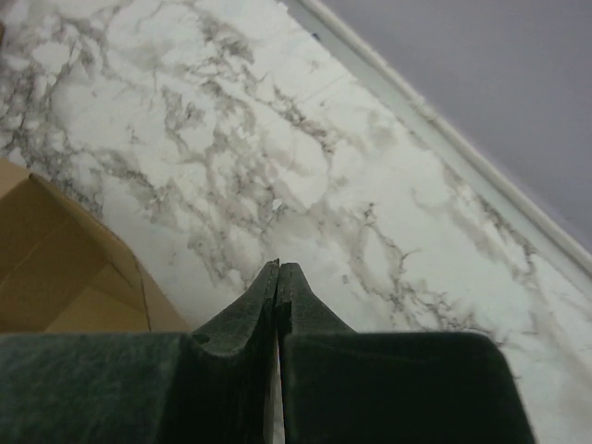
What's the depth to the point at x=289, y=194? about 33.0 cm
What is the depth value of the point at x=444, y=191? about 31.7 cm
How far back from the lens is the point at x=230, y=105? about 37.3 cm
The point at x=230, y=178 is how far from the camera? about 34.2 cm
How far off is the point at x=264, y=308 from whoever took this picture? about 9.5 cm
What's the depth to the point at x=309, y=80? about 37.5 cm
